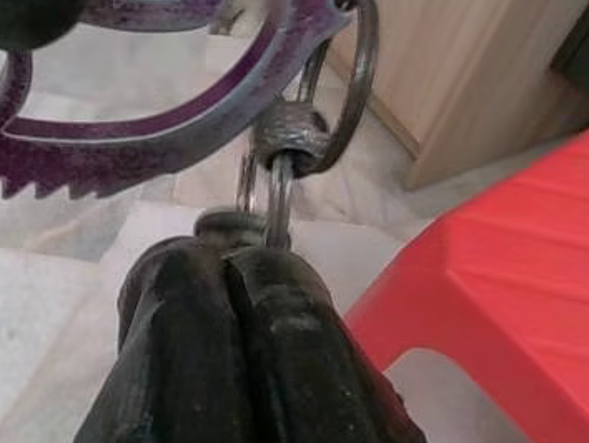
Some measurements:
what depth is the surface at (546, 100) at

1116 mm

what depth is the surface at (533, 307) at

479 mm

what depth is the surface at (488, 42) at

907 mm

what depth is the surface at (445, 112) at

1001 mm

